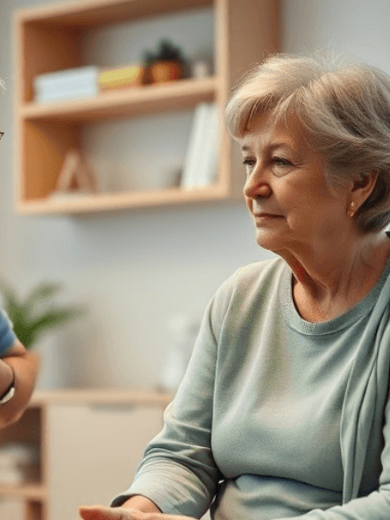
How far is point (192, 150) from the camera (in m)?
3.87
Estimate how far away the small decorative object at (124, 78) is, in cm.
397.7
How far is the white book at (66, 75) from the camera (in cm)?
411.7
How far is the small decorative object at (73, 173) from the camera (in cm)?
426.2
